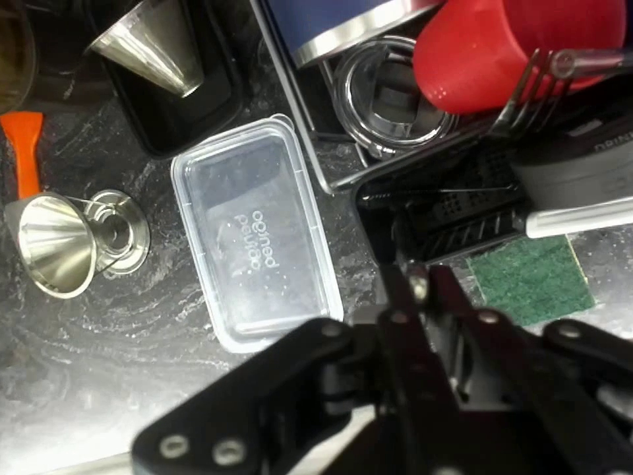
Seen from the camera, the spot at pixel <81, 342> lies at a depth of 678 millimetres.
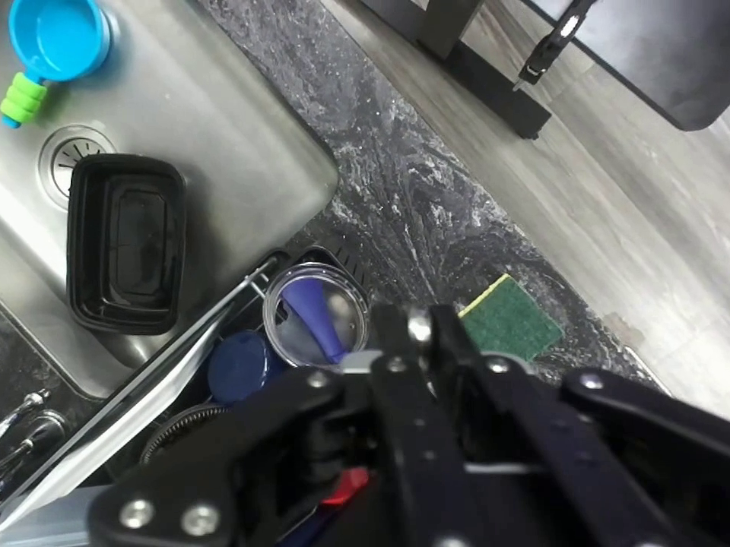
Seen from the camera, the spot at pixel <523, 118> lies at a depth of 1355 millimetres.
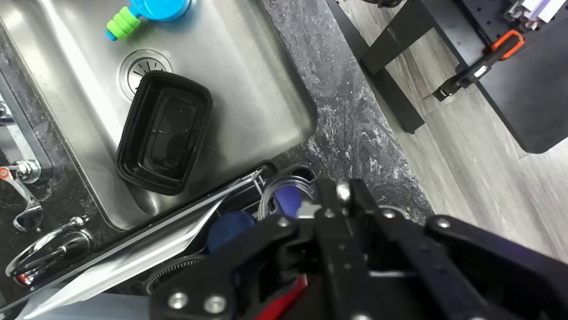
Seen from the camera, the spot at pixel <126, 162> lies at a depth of 648 millimetres.
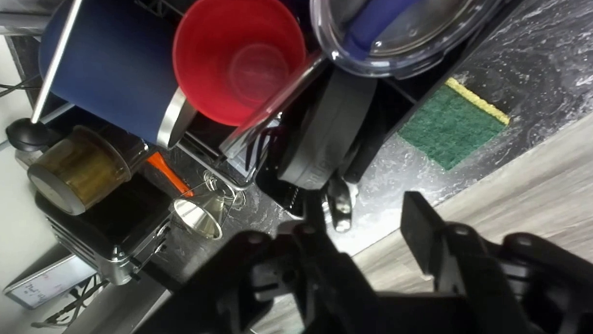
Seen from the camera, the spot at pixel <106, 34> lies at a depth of 247 millimetres.
